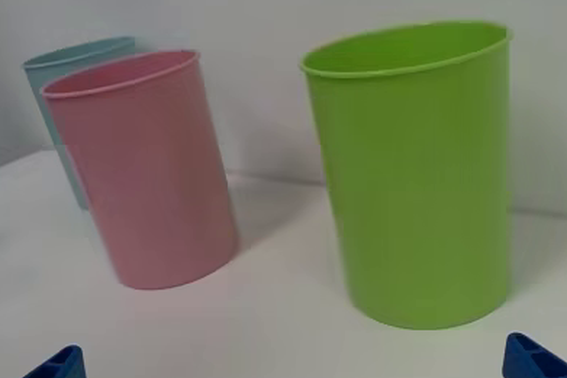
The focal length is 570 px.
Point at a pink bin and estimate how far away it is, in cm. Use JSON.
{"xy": [150, 170], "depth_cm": 53.7}
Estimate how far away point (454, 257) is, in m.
0.429
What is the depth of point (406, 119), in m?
0.371
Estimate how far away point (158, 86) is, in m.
0.511
